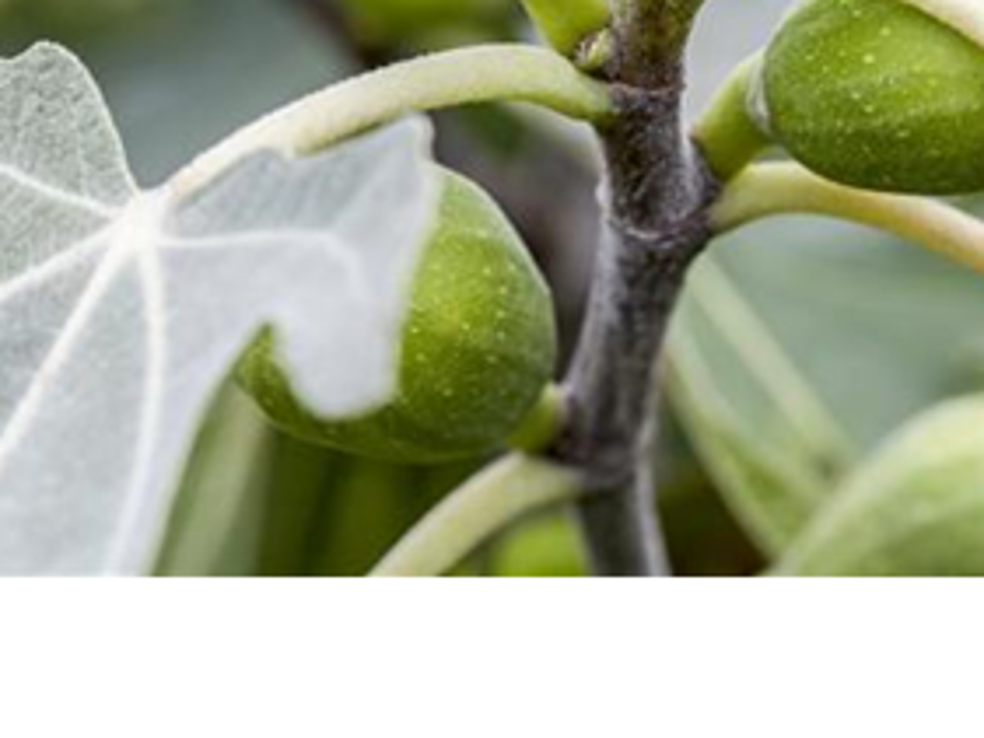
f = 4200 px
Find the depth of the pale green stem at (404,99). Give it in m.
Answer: approximately 0.488 m
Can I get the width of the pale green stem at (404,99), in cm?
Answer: approximately 0.6 cm
